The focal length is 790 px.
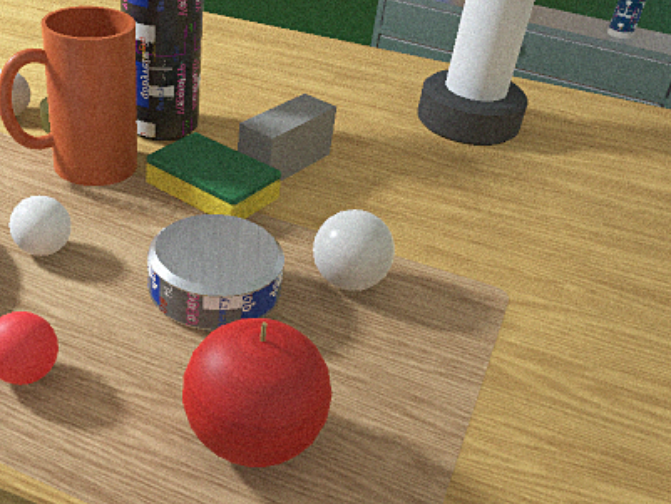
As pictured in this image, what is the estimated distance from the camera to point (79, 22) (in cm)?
57.7

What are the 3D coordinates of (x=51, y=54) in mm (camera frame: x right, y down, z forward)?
(-198, -138, 537)

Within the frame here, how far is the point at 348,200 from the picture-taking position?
62.3cm

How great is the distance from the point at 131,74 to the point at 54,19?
68mm

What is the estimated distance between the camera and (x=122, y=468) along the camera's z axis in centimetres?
38.3

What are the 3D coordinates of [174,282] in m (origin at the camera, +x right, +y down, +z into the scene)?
(-0.095, 0.018, 0.458)

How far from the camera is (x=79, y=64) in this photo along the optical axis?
53.4 centimetres

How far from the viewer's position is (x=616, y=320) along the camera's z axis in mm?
543

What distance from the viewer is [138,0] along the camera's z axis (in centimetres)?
59.0

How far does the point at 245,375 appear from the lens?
1.179 feet

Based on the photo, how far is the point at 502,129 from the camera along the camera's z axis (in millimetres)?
721

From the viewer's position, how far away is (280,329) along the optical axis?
1.263ft

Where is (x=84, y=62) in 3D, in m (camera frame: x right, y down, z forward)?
(-0.173, -0.130, 0.534)
